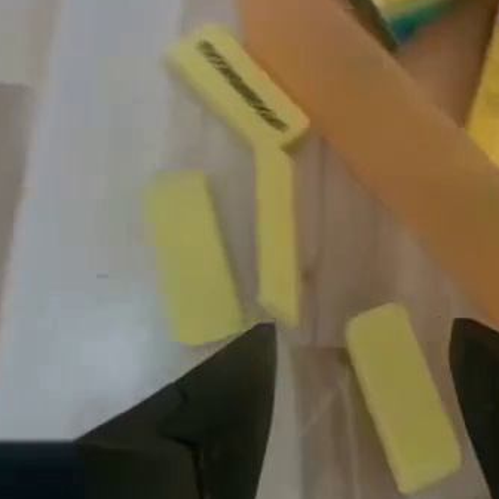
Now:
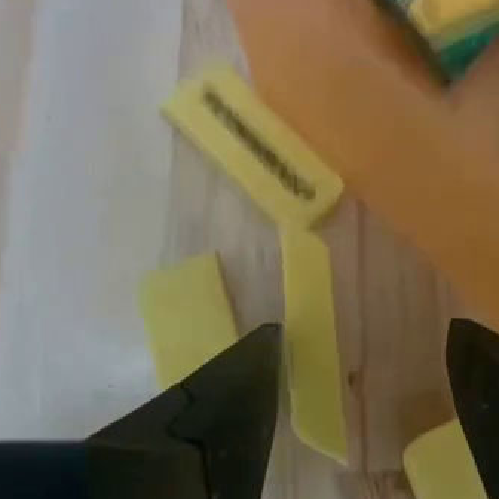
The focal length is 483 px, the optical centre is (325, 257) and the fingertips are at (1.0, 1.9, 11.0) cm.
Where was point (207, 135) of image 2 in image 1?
[200, 75]
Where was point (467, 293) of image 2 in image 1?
[404, 215]
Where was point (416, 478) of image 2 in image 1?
[355, 350]
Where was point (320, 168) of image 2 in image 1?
[290, 106]
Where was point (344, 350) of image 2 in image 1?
[302, 251]
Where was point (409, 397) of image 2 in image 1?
[353, 290]
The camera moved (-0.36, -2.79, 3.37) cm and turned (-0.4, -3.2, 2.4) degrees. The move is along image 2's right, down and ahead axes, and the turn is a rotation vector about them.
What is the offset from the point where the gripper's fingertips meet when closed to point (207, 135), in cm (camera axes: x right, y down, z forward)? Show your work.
In image 1: (200, 75)
Lens distortion: small
Corrected for the turn = (200, 75) rotated by (0.4, 3.2, -2.4) degrees = (221, 78)
Disparity in y = 78 - 135 = -57 px
Pixels from centre = 78 - 257 = -179 px
Depth = (focal length * move down - pixels from centre * move ahead) / disparity = (483 * (-2.79) - (-179) * 3.37) / (-57) = (-1347.57 - (-603.23)) / (-57) = -744.34 / (-57) = 13.1 cm
Right of the camera = (x - centre x) * depth / focal length = (207 - 325) * 13.1 / 483 = -3.2 cm
Down from the camera = (y - centre y) * depth / focal length = (135 - 257) * 13.1 / 483 = -3.3 cm
Offset = (right, down, depth) - fingertips = (-3.2, -3.3, 13.1) - (1.0, 1.9, 11.0) = (-4.2, -5.2, 2.1) cm
Would closing now pinch that exact spot? no
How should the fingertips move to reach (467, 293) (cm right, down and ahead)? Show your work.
In image 1: (404, 215)
Lens distortion: small
Corrected for the turn = (404, 215) rotated by (0.4, 3.2, -2.4) degrees = (430, 207)
Disparity in y = 207 - 293 = -86 px
Pixels from centre = 207 - 257 = -50 px
Depth = (focal length * move down - pixels from centre * move ahead) / disparity = (483 * (-2.79) - (-50) * 3.37) / (-86) = (-1347.57 - (-168.5)) / (-86) = -1179.07 / (-86) = 13.7 cm
Right of the camera = (x - centre x) * depth / focal length = (467 - 325) * 13.7 / 483 = 4.0 cm
Down from the camera = (y - centre y) * depth / focal length = (293 - 257) * 13.7 / 483 = 1.0 cm
Offset = (right, down, depth) - fingertips = (4.0, 1.0, 13.7) - (1.0, 1.9, 11.0) = (3.0, -0.9, 2.7) cm
Would closing now pinch that exact spot? no
